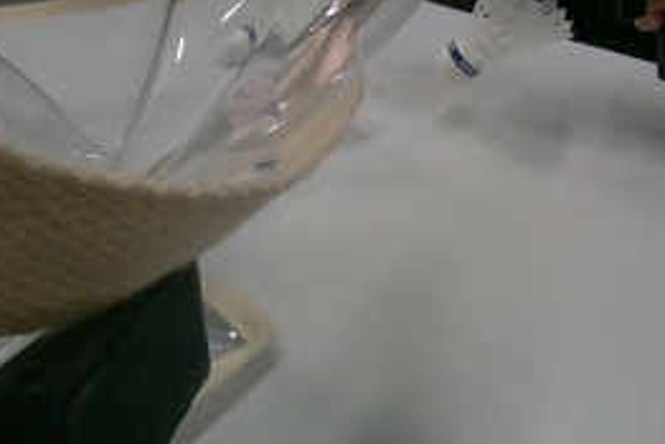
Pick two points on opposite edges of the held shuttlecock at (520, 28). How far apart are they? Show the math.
True span ≈ 5.0 cm
Endpoints: (474, 3), (546, 42)
Span in the image = sqrt((546 - 474)^2 + (42 - 3)^2) = 82 px
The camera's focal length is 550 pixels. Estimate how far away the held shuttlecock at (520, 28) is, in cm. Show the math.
Depth = focal length * true span / span in the image = 550 * 5.0 / 82 = 33.5 cm
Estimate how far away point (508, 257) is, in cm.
25.4
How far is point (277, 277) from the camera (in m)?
0.218
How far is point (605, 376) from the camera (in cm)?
20.5
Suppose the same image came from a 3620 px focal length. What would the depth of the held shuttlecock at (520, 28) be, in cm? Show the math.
Depth = focal length * true span / span in the image = 3620 * 5.0 / 82 = 220.7 cm
